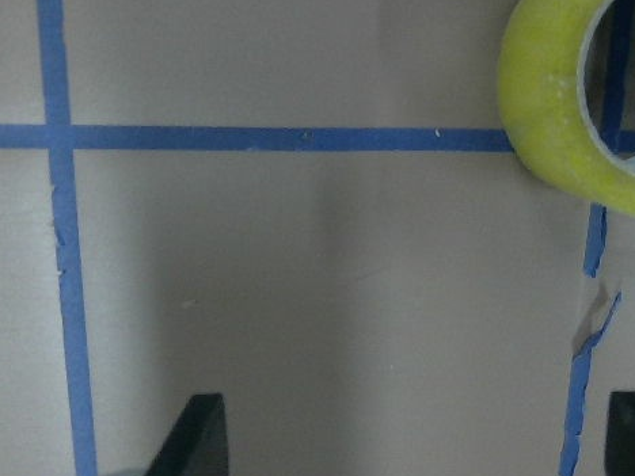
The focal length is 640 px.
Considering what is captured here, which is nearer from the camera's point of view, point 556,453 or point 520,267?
point 520,267

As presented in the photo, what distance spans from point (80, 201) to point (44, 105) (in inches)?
1.61

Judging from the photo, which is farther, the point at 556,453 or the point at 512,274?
the point at 556,453

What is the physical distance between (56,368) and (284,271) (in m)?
0.111

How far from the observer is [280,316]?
29.2 cm

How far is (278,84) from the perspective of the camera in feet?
0.883

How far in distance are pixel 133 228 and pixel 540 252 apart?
184mm

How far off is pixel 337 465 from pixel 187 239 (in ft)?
0.436

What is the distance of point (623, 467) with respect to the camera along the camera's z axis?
0.422ft

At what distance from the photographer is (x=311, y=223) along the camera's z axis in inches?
11.14

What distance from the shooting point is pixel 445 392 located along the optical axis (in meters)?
0.305

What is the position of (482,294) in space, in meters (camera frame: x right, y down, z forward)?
(0.078, 0.027, 0.294)

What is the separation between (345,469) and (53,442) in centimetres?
13.7

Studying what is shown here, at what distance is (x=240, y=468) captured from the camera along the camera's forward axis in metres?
0.309

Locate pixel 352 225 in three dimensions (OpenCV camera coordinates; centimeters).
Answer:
(1.6, -0.5, 28.4)

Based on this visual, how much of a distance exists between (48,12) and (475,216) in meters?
0.195

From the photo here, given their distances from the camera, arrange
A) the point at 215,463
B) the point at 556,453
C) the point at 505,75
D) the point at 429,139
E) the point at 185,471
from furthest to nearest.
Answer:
the point at 556,453, the point at 429,139, the point at 505,75, the point at 215,463, the point at 185,471

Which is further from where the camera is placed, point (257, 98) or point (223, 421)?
point (257, 98)

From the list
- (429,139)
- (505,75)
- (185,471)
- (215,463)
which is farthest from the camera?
(429,139)

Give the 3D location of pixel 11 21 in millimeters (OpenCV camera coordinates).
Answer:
(-119, -85, 260)

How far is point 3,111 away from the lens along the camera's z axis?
0.878 ft

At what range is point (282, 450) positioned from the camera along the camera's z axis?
308 mm

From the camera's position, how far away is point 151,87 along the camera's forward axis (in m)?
0.268
